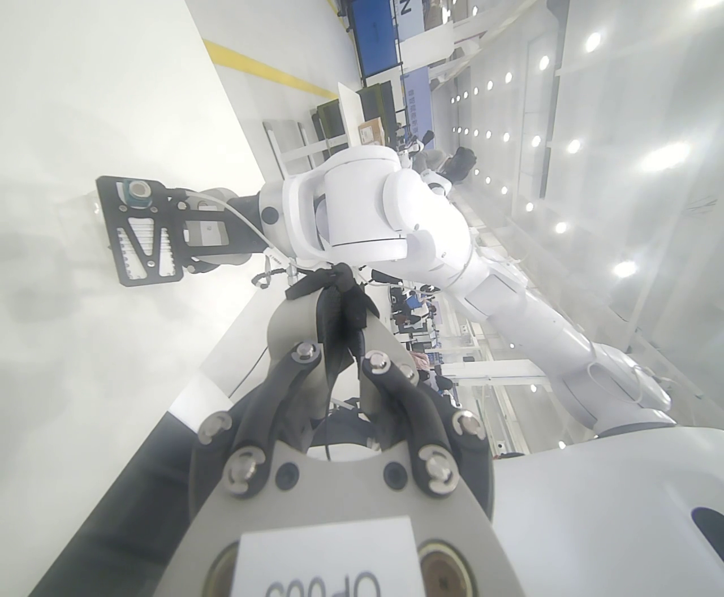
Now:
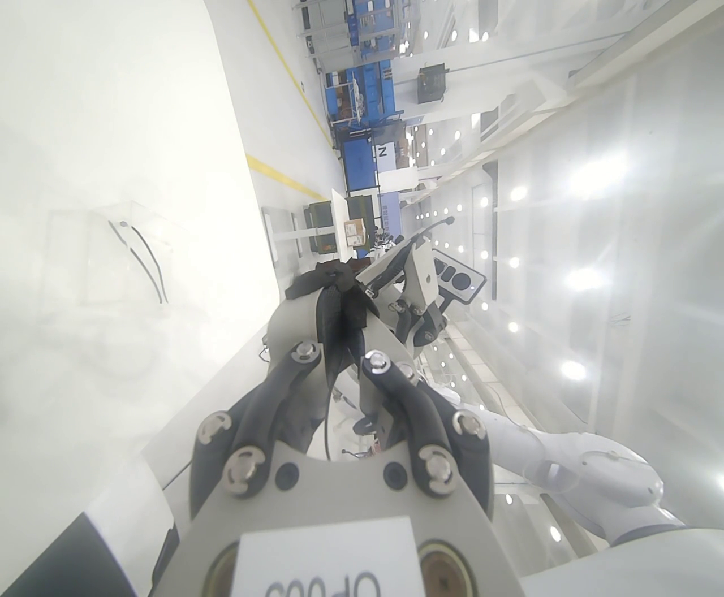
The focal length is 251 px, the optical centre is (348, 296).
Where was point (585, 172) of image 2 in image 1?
out of view
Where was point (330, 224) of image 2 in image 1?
[342, 131]
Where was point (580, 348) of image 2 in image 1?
[639, 245]
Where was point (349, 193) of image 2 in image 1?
[365, 81]
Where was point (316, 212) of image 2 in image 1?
[326, 116]
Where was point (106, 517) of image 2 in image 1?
[192, 416]
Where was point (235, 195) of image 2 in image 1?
[215, 129]
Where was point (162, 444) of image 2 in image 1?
[224, 362]
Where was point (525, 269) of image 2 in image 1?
[586, 153]
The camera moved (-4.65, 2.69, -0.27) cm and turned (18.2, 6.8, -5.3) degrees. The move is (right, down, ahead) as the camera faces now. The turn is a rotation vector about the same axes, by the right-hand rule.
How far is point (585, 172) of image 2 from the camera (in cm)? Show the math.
Same point in image 1: out of view, so can't triangulate
Depth by eye: about 381.9 cm
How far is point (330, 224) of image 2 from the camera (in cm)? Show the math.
Same point in image 1: (342, 131)
Lens distortion: small
Without the rotation = (342, 131) rotated by (-18.2, -6.8, 5.3) degrees = (325, 226)
Parallax in x = 325 - 330 = -5 px, too small to triangulate
Depth by eye: about 315.4 cm
